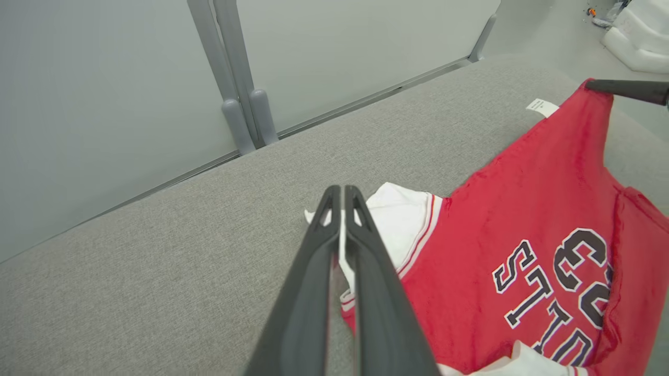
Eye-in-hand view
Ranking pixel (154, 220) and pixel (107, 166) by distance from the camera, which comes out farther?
pixel (107, 166)
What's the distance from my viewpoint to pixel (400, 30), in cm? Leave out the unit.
71.2
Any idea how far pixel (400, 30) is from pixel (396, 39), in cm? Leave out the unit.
2.9
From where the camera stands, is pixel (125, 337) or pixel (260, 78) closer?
pixel (125, 337)
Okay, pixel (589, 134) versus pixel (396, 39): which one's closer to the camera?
pixel (589, 134)
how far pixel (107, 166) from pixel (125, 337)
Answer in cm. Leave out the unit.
44.8
